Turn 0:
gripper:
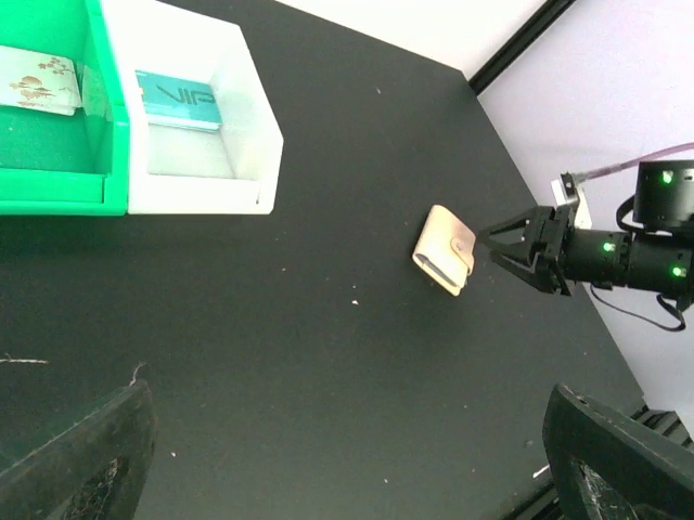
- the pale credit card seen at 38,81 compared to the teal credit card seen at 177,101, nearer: The pale credit card
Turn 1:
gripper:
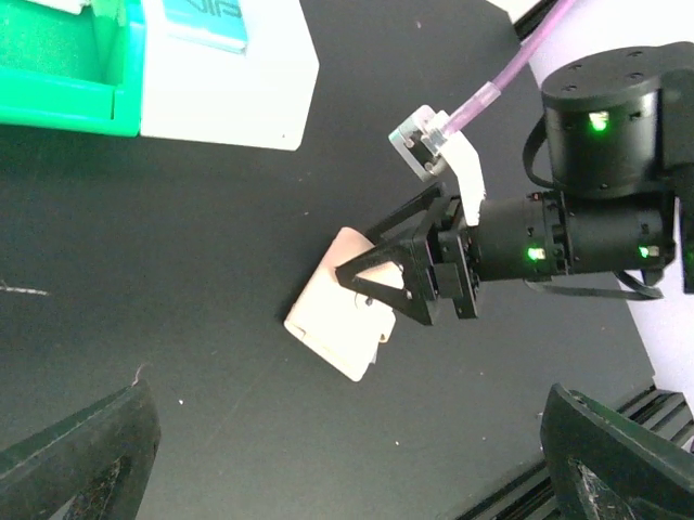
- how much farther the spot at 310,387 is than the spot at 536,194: 4.5 centimetres
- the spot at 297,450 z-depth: 29.1 centimetres
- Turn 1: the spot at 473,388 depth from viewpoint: 41.2 centimetres
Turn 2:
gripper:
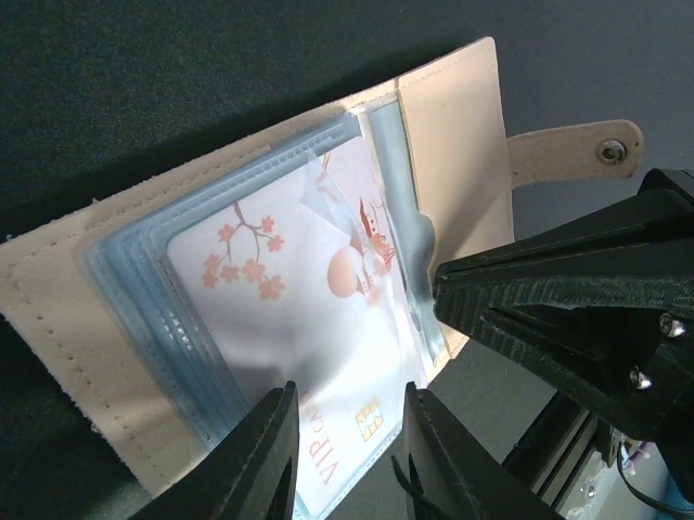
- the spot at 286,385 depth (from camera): 9.3 centimetres
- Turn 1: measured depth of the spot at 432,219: 27.6 centimetres
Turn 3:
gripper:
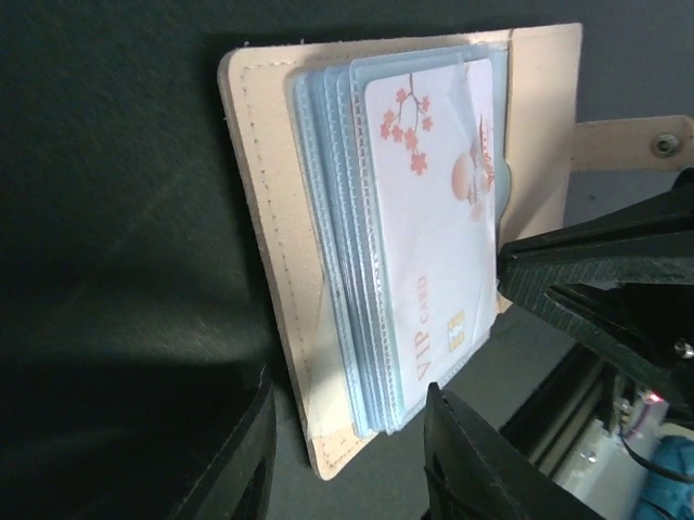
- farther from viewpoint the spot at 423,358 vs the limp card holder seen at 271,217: The spot at 423,358
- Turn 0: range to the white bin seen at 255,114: 37.4 centimetres
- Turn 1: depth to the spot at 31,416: 21.6 centimetres
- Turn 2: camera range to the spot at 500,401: 21.0 centimetres
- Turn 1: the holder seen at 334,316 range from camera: 32.7 centimetres
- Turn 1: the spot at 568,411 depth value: 8.4 centimetres
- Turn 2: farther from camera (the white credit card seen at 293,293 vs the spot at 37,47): The white credit card seen at 293,293
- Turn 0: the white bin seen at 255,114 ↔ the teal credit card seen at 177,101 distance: 8.9 centimetres
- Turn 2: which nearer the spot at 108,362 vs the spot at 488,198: The spot at 108,362
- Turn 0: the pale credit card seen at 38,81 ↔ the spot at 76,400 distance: 25.5 centimetres
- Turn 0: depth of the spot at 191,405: 29.6 centimetres
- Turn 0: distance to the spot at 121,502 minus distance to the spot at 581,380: -50.9 centimetres
